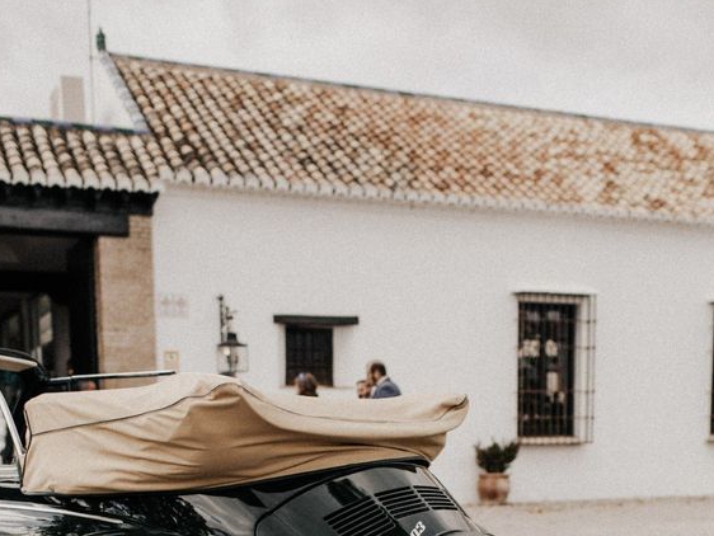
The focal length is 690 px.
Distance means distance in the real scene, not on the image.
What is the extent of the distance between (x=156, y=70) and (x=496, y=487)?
778cm

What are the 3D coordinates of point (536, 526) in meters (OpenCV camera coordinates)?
(2.09, 3.00, 7.99)

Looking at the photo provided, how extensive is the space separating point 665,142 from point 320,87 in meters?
6.19

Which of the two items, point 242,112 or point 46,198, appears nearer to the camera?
point 46,198

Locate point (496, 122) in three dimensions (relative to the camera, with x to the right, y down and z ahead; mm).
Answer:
(2375, -2482, 11796)

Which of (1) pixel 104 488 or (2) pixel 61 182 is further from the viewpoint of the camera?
(2) pixel 61 182

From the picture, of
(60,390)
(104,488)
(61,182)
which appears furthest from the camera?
(61,182)

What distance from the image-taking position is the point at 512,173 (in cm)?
1028

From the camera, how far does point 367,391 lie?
7.61 m

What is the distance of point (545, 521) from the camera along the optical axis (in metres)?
8.31

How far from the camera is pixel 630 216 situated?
9.98m

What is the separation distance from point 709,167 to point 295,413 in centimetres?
1158

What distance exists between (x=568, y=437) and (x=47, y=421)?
888 cm

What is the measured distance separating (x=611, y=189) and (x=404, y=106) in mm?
3623

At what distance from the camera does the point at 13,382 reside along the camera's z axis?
2.96 m

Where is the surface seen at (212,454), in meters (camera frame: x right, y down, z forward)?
(-0.42, 0.54, 2.03)

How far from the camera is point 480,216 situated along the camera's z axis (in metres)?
9.63

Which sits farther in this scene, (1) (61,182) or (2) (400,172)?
(2) (400,172)

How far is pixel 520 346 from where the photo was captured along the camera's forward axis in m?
9.83

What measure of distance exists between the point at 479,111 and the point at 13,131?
735 cm

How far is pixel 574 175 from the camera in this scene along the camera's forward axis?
10.6 m

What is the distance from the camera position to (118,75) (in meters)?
9.97

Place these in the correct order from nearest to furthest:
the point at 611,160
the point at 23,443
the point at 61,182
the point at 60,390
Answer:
1. the point at 23,443
2. the point at 60,390
3. the point at 61,182
4. the point at 611,160
